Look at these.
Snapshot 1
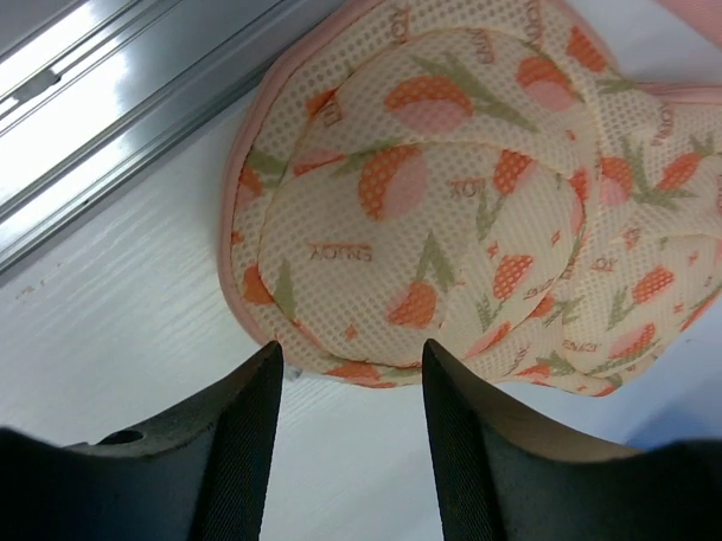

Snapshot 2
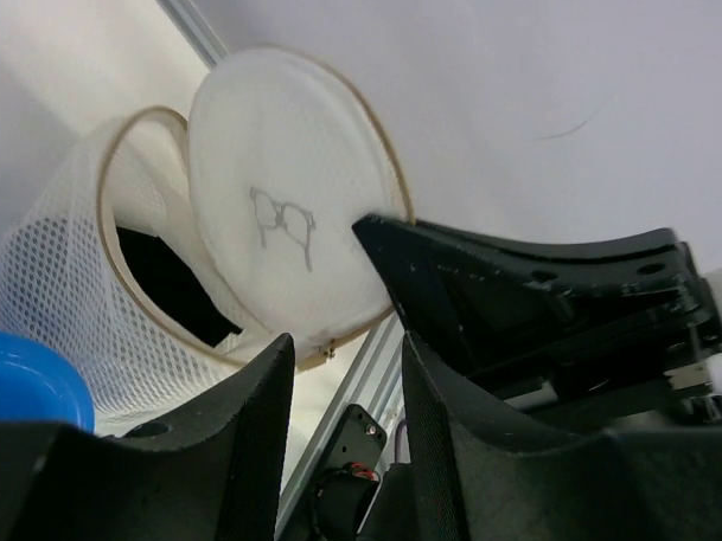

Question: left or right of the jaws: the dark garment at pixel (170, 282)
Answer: Left.

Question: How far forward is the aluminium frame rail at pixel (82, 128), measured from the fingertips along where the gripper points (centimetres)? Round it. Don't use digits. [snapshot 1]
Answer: Six centimetres.

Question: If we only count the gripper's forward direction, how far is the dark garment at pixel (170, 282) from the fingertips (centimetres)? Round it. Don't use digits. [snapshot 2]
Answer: Thirteen centimetres.

